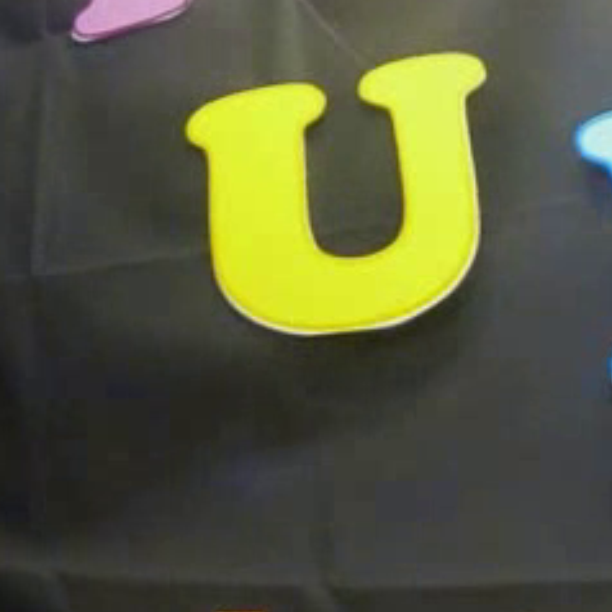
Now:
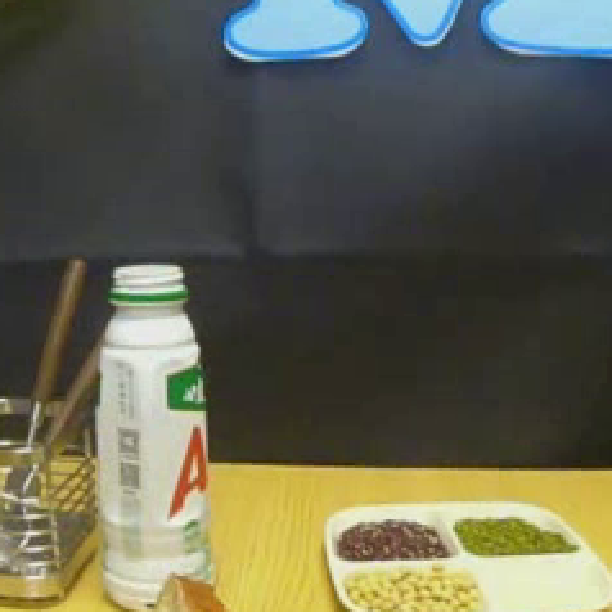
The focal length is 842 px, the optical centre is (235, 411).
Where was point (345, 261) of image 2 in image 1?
out of view
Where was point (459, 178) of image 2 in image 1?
out of view
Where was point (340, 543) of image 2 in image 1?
out of view
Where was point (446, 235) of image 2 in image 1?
out of view
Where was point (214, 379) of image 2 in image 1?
out of view
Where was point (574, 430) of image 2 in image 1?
out of view
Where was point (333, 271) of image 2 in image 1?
out of view
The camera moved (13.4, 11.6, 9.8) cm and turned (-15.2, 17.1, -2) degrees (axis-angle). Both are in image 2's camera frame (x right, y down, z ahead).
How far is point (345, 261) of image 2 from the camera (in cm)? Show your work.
Match in image 1: out of view, so can't triangulate
Estimated depth ≈ 65.4 cm
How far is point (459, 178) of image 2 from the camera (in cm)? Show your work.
Match in image 1: out of view, so can't triangulate
Estimated depth ≈ 62.0 cm
